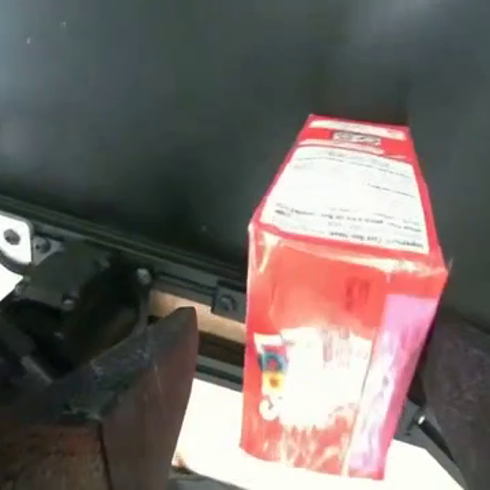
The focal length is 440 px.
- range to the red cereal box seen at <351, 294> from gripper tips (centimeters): 2.7
